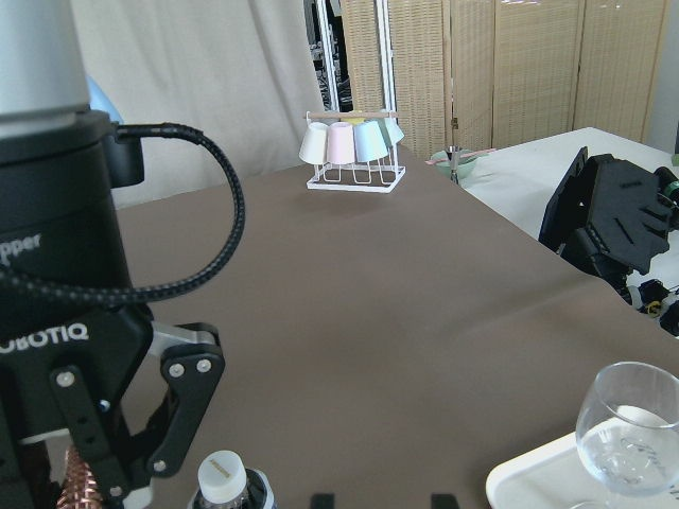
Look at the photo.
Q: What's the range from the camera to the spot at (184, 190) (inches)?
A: 76.6 inches.
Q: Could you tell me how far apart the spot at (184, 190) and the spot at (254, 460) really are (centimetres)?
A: 153.8 centimetres.
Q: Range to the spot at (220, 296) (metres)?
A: 0.901 metres.
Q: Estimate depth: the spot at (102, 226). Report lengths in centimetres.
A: 16.8 centimetres.
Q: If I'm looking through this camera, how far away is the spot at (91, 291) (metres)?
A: 0.159 metres.
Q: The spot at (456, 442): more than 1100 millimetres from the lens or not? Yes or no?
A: No.
